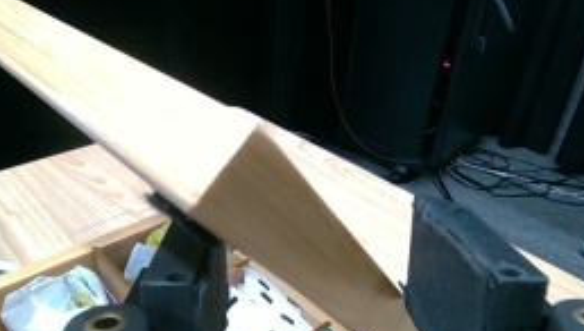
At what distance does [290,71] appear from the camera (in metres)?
1.647

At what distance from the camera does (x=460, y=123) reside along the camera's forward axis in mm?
1882

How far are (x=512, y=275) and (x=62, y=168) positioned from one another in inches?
21.08

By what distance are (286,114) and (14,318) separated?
1477 mm

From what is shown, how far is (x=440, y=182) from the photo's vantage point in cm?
190.1

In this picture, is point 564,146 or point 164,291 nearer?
point 164,291

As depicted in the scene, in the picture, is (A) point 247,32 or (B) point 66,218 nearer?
(B) point 66,218

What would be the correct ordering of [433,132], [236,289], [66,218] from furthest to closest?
[433,132] → [66,218] → [236,289]

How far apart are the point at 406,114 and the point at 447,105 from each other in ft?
0.460

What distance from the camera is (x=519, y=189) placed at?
1.924 meters

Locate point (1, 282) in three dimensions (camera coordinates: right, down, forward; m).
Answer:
(-0.167, 0.067, 0.273)

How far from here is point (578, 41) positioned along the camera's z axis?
188.4 centimetres

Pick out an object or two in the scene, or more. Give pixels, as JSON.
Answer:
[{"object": "raised lid", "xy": [141, 119]}]

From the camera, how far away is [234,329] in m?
0.273

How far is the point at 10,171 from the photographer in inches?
20.34

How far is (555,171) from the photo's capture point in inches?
80.43

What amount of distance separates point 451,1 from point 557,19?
60.2 cm

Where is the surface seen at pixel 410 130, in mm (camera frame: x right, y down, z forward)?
(425, -123, 1792)
